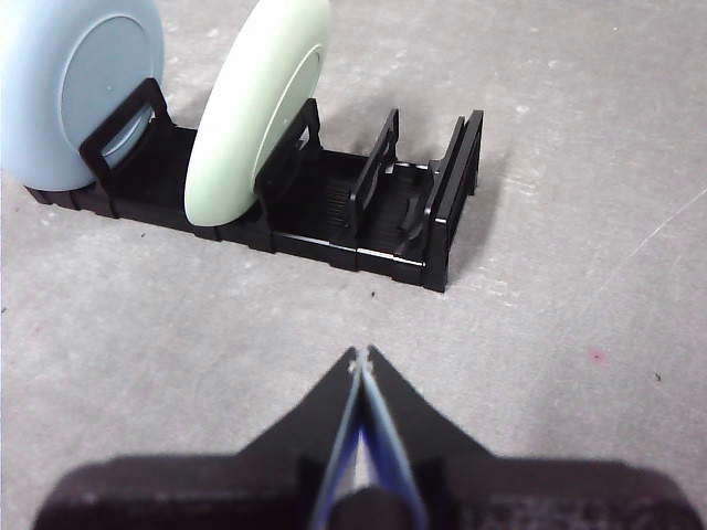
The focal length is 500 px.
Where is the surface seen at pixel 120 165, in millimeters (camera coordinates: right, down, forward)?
(-221, -91, 459)

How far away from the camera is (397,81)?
541 mm

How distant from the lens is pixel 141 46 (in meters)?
0.422

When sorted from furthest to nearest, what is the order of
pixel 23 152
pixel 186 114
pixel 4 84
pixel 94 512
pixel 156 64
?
pixel 186 114
pixel 156 64
pixel 23 152
pixel 4 84
pixel 94 512

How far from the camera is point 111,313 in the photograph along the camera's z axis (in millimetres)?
389

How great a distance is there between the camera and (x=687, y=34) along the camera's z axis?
0.535 m

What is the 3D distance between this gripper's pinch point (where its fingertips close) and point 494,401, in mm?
219

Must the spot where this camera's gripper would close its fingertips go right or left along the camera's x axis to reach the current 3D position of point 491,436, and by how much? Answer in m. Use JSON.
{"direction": "right", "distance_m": 0.077}

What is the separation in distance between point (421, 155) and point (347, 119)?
95mm

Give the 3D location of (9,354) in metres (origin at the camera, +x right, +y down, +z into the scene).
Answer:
(-0.265, 0.069, 0.374)

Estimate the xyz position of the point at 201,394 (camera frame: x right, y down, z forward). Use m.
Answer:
(-0.109, 0.089, 0.340)

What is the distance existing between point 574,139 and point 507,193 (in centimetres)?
9.2

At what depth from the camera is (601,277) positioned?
14.32 inches

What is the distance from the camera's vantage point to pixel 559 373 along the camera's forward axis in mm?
323

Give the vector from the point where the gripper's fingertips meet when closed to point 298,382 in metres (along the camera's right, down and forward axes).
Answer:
(-0.044, 0.051, 0.215)

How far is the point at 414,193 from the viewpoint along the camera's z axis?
0.425m

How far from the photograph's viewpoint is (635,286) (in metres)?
0.356

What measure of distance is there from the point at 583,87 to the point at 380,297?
313mm

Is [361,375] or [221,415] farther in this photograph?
[221,415]

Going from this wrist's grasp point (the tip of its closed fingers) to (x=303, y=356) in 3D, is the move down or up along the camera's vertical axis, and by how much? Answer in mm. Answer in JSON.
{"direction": "down", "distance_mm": 36}

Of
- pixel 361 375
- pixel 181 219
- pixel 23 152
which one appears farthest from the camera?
pixel 181 219

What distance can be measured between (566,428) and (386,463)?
24.9 centimetres

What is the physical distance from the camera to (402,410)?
0.095m

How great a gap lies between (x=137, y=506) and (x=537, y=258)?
36.4cm

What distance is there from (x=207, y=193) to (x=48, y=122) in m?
0.148

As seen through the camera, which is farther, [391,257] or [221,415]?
[391,257]

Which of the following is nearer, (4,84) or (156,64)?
(4,84)
